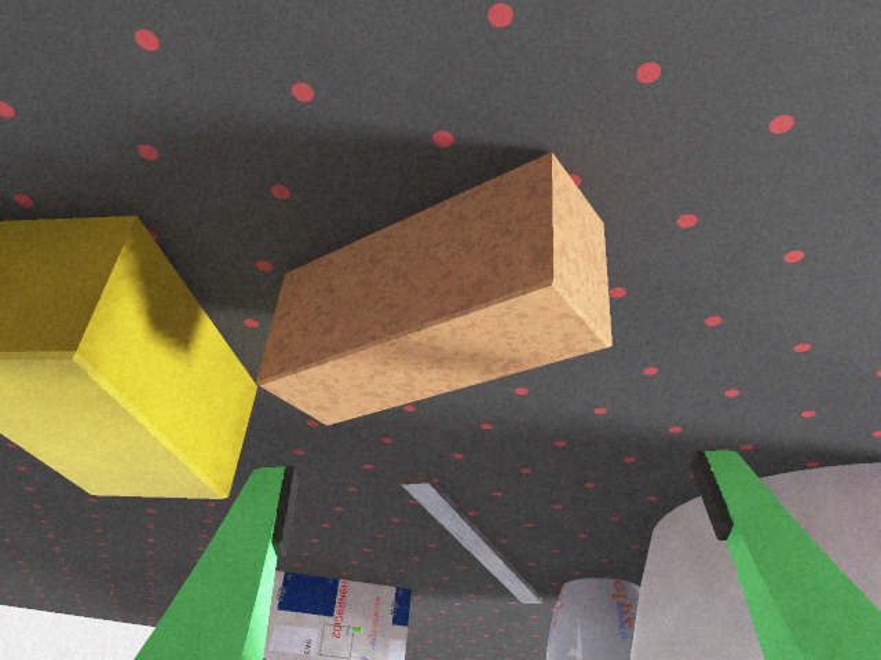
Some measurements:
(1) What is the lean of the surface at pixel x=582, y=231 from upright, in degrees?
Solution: 0 degrees.
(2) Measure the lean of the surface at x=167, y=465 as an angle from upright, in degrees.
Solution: 90 degrees.
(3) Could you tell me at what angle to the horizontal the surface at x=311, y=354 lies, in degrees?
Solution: 90 degrees.
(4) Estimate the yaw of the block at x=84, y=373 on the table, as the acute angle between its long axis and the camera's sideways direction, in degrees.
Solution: 82 degrees.
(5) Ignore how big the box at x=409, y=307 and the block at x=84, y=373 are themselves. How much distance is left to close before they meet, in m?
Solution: 0.032m.
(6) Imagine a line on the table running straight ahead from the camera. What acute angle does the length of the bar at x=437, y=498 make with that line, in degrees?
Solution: 23 degrees.
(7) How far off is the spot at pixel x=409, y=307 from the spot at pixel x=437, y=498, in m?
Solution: 0.194m.
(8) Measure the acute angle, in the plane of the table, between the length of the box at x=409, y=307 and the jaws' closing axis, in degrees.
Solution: 34 degrees.
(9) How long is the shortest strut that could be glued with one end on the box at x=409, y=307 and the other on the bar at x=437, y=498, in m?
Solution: 0.125m.
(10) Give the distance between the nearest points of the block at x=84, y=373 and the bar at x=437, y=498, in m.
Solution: 0.095m.
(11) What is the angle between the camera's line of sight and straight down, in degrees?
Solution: 56 degrees.
